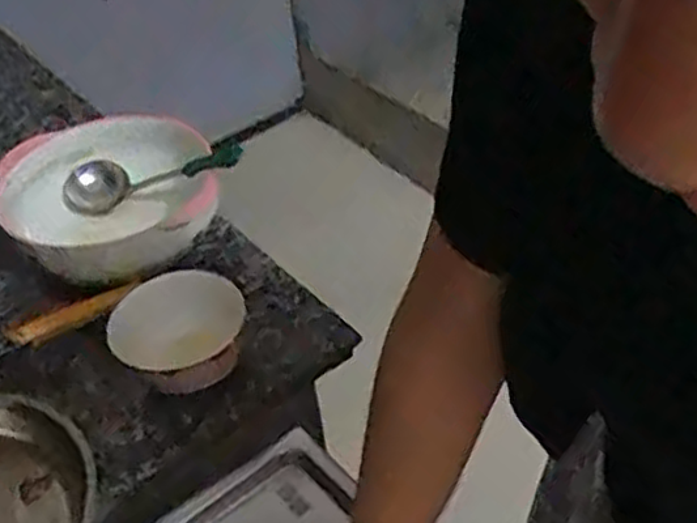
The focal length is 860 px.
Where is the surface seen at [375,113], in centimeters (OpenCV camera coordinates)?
(6.2, -33.7, 195.8)

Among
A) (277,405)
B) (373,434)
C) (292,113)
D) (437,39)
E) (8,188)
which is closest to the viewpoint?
(373,434)

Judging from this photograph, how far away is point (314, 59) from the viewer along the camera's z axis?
1.950 metres

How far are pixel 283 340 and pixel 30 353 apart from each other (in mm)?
210

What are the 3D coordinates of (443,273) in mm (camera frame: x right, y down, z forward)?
(50, 6, 447)

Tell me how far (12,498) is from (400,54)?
4.909ft

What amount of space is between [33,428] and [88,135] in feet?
1.196

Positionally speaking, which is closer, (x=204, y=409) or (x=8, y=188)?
(x=204, y=409)

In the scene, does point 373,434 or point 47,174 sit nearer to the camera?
point 373,434

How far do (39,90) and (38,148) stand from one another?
11.38 inches

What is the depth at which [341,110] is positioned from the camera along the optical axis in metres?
1.941

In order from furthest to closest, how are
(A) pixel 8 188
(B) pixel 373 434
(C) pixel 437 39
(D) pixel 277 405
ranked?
(C) pixel 437 39, (A) pixel 8 188, (D) pixel 277 405, (B) pixel 373 434

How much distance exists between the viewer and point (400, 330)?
47.3 centimetres

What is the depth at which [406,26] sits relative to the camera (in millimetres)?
1938

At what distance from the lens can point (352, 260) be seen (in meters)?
2.307

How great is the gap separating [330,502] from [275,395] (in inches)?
4.11

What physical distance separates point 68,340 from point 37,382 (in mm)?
43

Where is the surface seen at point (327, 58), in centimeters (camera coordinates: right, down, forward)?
(-4.7, -45.8, 194.1)

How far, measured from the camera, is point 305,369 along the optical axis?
0.728 m

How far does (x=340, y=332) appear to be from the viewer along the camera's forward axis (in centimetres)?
75.0

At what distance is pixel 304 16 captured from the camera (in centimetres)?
198.6

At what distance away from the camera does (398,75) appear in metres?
1.916

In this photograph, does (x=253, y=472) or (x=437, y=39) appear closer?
(x=253, y=472)
